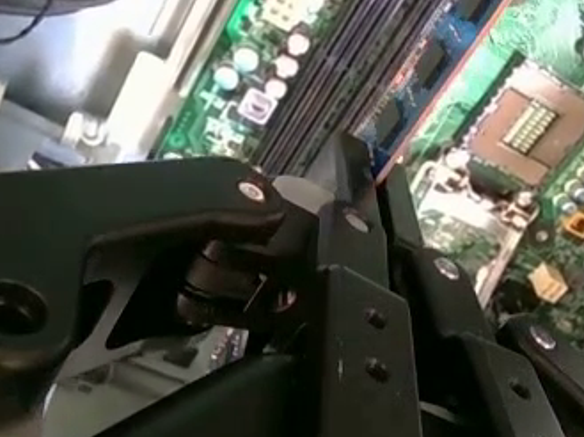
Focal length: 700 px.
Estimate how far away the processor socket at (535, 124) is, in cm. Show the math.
Physical size ≈ 3.9 cm
Opposite edges: (505, 171), (561, 84)
Apparent size = √((561 - 505)² + (171 - 84)²) = 103 px
Depth = focal length · physical size / apparent size = 700 · 3.9 / 103 = 26.5 cm
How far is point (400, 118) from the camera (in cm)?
16.5
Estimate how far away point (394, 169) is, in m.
0.154
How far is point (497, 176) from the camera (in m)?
0.281
